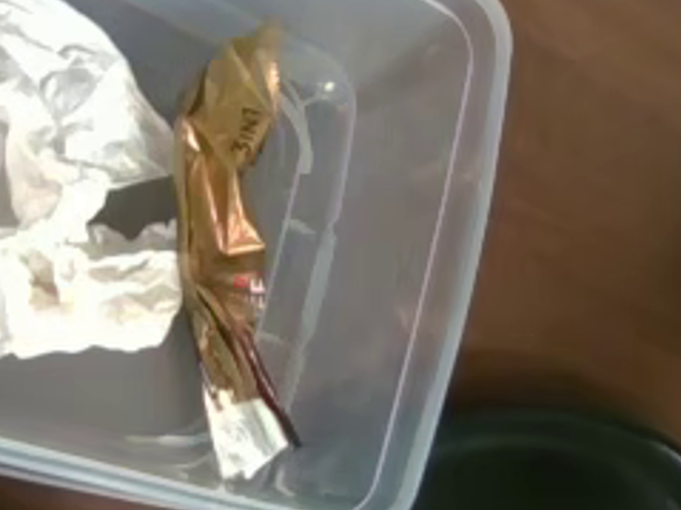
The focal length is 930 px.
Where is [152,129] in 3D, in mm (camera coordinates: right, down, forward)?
(-68, -45, 345)

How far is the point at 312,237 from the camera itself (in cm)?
37.9

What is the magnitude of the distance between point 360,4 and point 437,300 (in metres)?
0.12

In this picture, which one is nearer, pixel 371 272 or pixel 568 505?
pixel 371 272

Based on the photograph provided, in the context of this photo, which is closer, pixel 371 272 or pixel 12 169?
pixel 12 169

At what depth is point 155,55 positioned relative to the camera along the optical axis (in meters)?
0.36

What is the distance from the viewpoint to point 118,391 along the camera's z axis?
0.33m

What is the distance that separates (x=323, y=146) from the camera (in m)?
0.39

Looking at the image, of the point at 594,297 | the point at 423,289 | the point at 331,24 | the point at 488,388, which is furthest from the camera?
the point at 594,297

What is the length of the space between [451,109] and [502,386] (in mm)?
156

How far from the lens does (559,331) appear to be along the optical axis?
0.44 meters

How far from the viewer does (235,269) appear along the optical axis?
0.33 metres

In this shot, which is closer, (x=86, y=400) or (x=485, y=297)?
(x=86, y=400)

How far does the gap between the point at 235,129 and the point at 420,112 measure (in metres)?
0.07

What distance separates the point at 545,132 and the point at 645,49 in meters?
0.09

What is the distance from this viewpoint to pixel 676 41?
0.52m

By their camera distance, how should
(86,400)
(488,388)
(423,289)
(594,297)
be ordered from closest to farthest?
(423,289)
(86,400)
(488,388)
(594,297)

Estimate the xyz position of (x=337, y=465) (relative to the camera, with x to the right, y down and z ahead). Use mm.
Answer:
(-1, 68, 297)

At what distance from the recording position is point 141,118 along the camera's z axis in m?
0.34

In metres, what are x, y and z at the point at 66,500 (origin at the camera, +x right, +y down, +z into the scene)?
(-0.095, 0.086, 0.324)

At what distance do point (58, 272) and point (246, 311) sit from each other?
67 mm

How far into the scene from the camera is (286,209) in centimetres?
37.8

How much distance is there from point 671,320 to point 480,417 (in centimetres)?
14.8
